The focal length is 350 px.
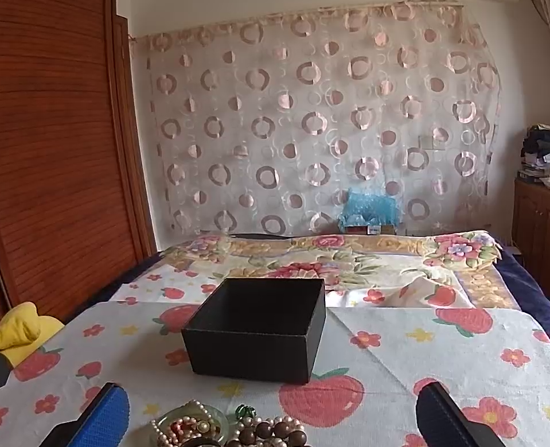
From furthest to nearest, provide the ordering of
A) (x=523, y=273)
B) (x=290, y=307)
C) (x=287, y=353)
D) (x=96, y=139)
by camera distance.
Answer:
(x=96, y=139), (x=523, y=273), (x=290, y=307), (x=287, y=353)

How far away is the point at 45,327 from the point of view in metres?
0.636

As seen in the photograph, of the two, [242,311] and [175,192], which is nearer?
[242,311]

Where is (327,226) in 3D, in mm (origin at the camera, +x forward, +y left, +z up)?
(2264, -334, -15)

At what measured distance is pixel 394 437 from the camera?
9.14 inches

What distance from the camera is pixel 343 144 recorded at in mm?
2122

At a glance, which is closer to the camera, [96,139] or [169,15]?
[96,139]

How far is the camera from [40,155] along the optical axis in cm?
94.2

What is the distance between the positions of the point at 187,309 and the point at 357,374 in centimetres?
27.4

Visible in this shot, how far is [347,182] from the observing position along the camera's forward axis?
2184mm

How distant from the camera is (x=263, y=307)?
1.419 feet

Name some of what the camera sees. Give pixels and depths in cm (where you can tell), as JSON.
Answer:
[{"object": "flowered quilt", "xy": [332, 257], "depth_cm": 137.5}, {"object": "pearl necklace", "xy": [183, 427]}]

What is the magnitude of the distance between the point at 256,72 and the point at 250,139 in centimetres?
44.3

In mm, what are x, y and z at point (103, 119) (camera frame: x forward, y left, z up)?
(1265, 676, 443)

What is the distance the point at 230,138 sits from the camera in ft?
7.353

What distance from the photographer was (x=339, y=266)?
1.295 m

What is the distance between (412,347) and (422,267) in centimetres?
94.2

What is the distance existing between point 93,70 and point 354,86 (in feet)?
4.764
